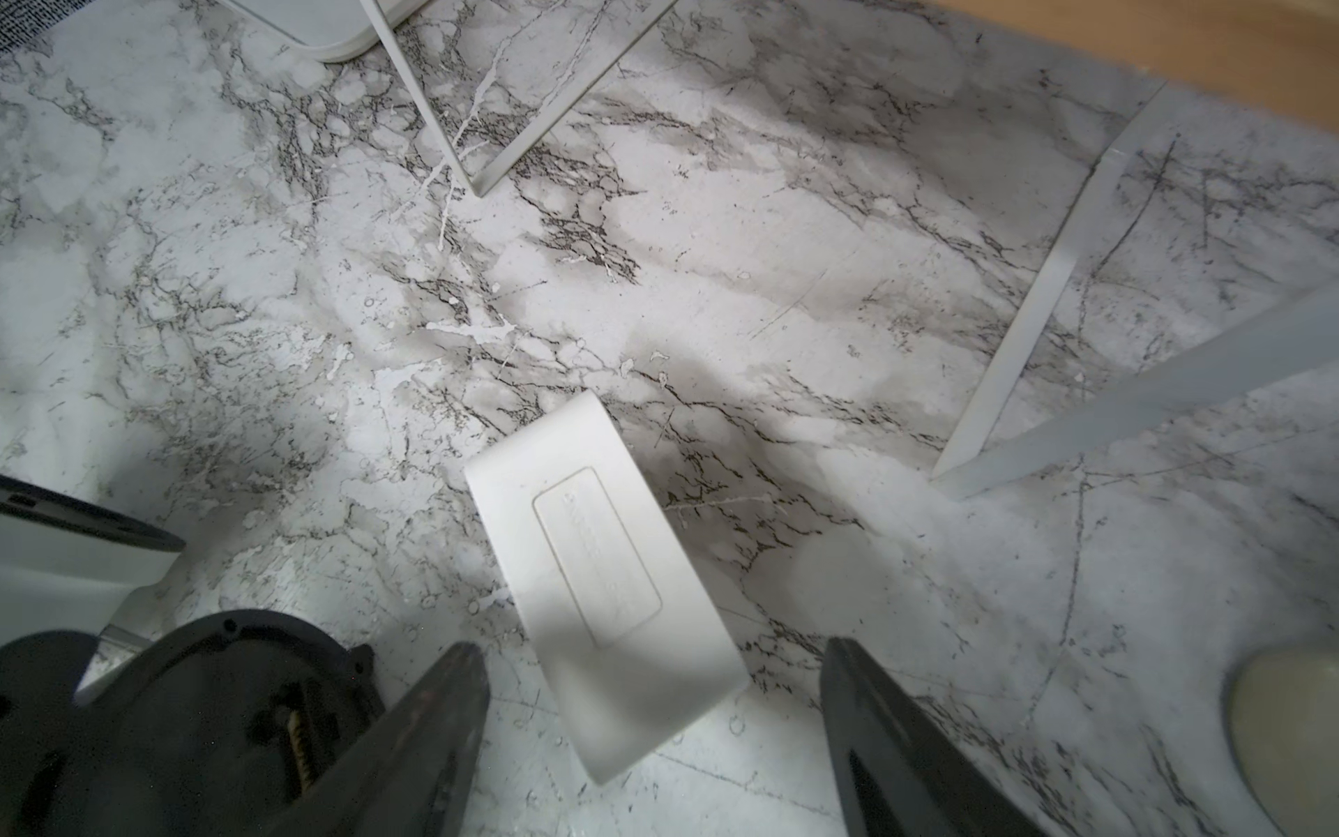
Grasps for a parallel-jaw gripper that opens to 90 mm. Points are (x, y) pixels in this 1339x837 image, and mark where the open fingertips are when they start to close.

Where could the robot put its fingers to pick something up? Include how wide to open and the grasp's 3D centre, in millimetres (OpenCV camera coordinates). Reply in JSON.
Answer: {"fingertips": [[517, 633], [704, 512]], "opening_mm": 64, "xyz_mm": [-12, 46, 140]}

